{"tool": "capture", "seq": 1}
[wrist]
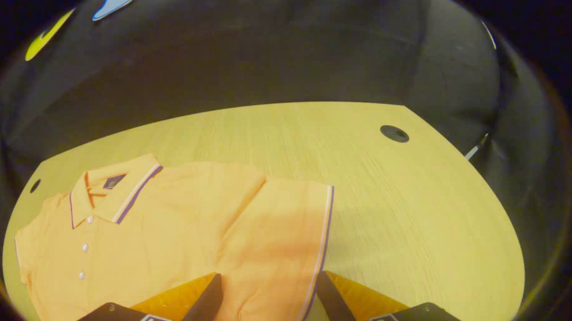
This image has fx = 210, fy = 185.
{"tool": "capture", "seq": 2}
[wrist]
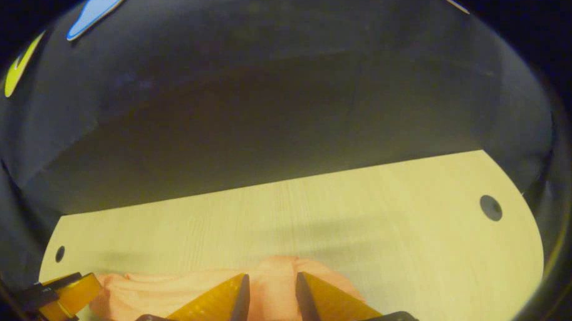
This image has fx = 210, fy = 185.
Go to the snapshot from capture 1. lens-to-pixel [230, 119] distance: 14 inches
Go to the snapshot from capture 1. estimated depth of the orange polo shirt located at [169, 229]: 6 inches
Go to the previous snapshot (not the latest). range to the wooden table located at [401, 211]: 7 inches
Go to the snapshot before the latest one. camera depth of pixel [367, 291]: 4 inches
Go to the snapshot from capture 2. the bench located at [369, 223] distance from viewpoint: 10 inches
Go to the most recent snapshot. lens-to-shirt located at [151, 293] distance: 6 inches
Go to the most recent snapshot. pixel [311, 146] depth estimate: 12 inches
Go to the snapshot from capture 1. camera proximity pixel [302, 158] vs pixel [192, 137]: Pixel [302, 158]
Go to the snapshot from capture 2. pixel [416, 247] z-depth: 8 inches
